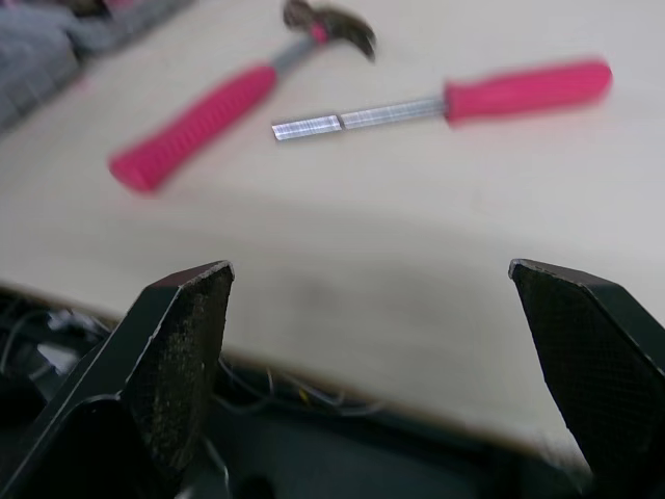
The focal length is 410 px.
What depth would a depth sensor at the camera report for pixel (334, 105)? No need to be exact. Answer in a sentence. Answer: It's roughly 22 centimeters from the lens.
What depth would a depth sensor at the camera report for pixel (324, 457)? No need to be exact. Answer in a sentence. Answer: It's roughly 79 centimeters from the lens.
What depth would a depth sensor at the camera report for pixel (159, 136)? No need to be exact. Answer in a sentence. Answer: It's roughly 20 centimeters from the lens.
